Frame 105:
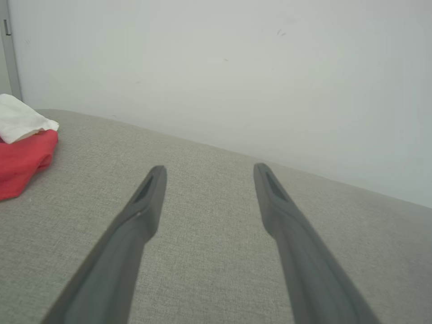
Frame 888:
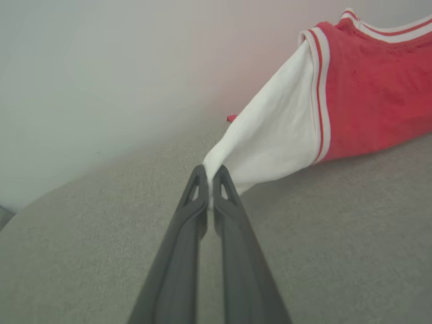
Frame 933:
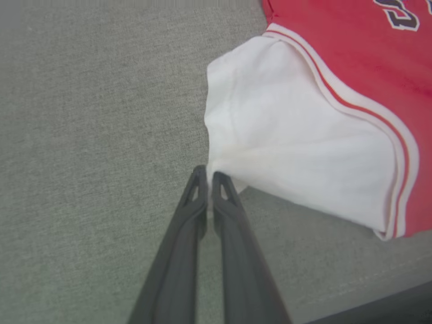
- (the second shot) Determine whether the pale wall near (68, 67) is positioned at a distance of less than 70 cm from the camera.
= Yes
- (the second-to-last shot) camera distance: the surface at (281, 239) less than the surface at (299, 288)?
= No
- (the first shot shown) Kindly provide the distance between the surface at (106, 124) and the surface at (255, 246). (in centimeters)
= 37.5
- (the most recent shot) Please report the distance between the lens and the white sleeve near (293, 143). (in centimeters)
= 12.7
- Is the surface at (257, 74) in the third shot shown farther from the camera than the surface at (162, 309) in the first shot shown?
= No
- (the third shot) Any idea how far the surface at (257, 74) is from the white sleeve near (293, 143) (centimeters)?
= 5.1
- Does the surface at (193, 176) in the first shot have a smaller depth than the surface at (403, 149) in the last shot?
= No
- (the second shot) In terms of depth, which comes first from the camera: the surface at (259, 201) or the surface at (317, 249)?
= surface at (317, 249)
